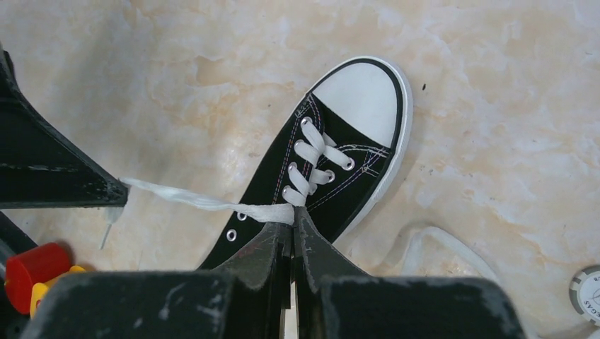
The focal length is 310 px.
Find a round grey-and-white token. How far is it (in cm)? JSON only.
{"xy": [584, 287], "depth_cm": 20.3}
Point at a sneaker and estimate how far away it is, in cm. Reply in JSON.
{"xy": [327, 169], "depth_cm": 21.9}
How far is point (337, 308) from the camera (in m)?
0.03
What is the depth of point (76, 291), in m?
0.03
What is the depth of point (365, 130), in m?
0.21
